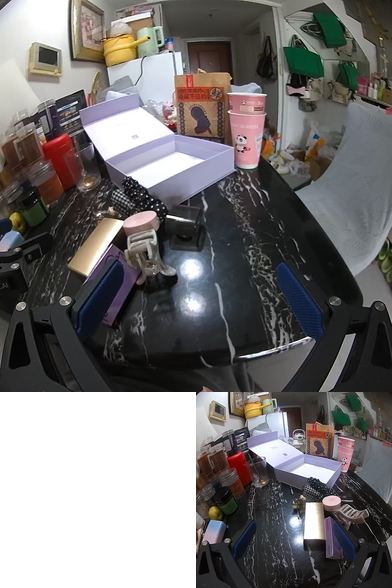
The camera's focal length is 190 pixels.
Prompt: Looking at this photo, what's the depth of the paper bag at (x=201, y=106) (m)?
Response: ~0.464m

Prompt: Does the dark case at (x=186, y=229) sit beyond the 0.2m mark from the camera?
Response: Yes

Prompt: Taking the point at (x=170, y=251) as the closer one, how much farther is the point at (x=297, y=141) (m)?
Response: ~1.738m

Prompt: In this photo, does the point at (x=153, y=254) lie less than 0.1m from the point the shot was taken from?
Response: No

Prompt: Is the point at (x=188, y=91) or the point at (x=289, y=124) the nearer one?
Response: The point at (x=188, y=91)

Prompt: Find the depth of the point at (x=84, y=230). In m, please.
Response: ~0.301m

